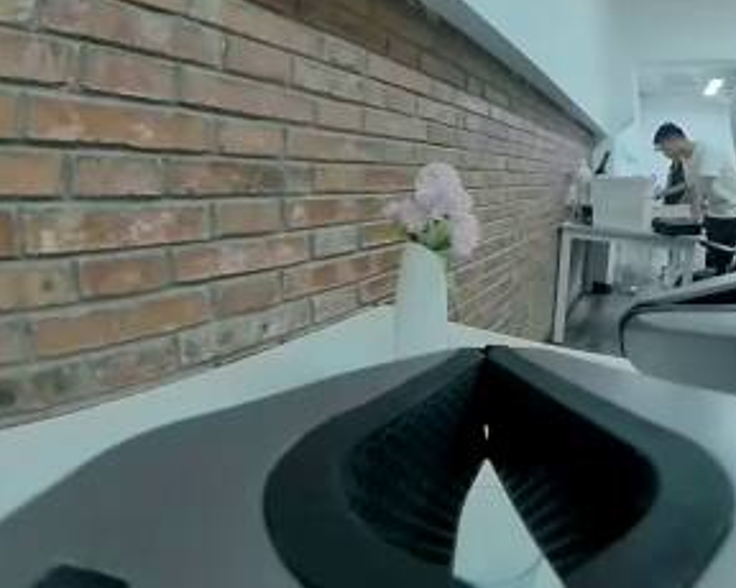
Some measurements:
Operator: What is the distance between the camera and point 706,98?
1) 96.9 inches
2) 172.5 inches
Robot: 1
Operator: Please determine how far apart the vase seen at 425,279 and point 420,295 are.
1) 0.4 inches
2) 0.8 inches
3) 0.2 inches
4) 1.6 inches
Robot: 2
Operator: At what distance from the camera does the vase seen at 425,279 appear?
1) 43.3 inches
2) 9.3 inches
3) 20.0 inches
4) 4.3 inches
Robot: 3
Operator: whats closer to the camera point 420,295 or point 394,21
1) point 420,295
2) point 394,21
Robot: 1
